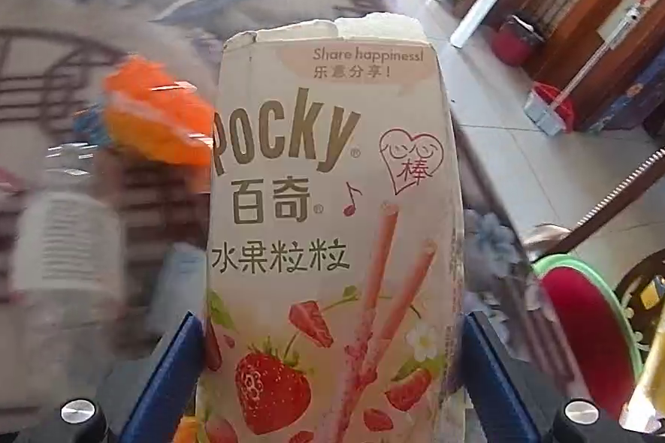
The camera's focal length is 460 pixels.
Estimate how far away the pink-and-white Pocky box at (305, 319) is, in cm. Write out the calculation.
True size ≈ 5.9 cm
Endpoints: (206, 317), (461, 323)
Size in the image = √((461 - 206)² + (323 - 317)²) = 255 px
Depth = focal length × true size / size in the image = 460 × 5.9 / 255 = 10.6 cm
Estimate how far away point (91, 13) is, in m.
0.36
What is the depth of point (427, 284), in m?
0.10
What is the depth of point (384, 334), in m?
0.10
